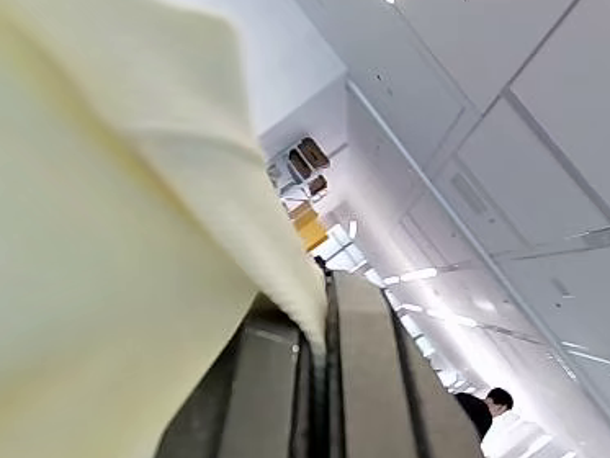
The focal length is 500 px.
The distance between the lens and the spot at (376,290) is eight centimetres.
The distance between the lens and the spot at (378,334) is seven centimetres.
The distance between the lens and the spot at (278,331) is seven centimetres.
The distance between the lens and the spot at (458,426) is six centimetres.
